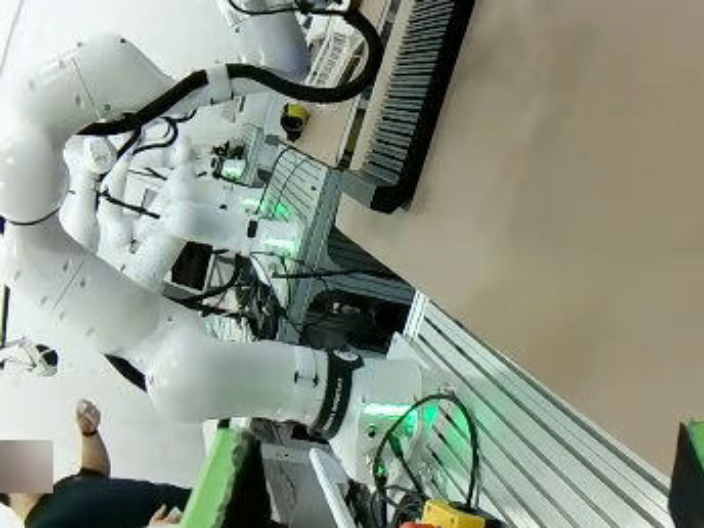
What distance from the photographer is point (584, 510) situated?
0.666 metres

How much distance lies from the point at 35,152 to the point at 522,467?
2.146ft

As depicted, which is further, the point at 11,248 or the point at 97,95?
the point at 11,248

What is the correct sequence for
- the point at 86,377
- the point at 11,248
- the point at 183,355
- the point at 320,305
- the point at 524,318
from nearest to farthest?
the point at 524,318 → the point at 11,248 → the point at 183,355 → the point at 320,305 → the point at 86,377

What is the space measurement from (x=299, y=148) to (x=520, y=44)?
1857 millimetres

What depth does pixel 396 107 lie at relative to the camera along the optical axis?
3.134 feet

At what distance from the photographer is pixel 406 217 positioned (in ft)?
2.945

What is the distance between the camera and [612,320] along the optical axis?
18.52 inches

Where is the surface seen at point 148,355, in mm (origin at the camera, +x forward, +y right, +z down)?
(969, -277, 123)

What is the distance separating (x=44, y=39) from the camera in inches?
190.34

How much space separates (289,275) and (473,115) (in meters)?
1.335

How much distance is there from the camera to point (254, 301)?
240.7cm

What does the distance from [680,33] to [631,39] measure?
59 millimetres

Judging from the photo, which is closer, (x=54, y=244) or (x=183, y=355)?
(x=54, y=244)

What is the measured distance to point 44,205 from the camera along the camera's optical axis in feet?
2.717

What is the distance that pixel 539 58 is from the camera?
65.7 cm

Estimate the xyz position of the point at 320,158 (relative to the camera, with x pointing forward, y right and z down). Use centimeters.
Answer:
(219.9, -9.8, -31.5)

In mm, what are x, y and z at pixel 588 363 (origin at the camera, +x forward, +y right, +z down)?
(486, 161, 70)

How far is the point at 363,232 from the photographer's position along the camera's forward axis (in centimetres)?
106.3

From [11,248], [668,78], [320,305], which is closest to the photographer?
[668,78]

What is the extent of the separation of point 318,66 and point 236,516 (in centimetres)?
243.2

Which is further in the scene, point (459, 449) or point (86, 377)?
point (86, 377)

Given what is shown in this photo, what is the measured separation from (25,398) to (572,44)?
201.06 inches
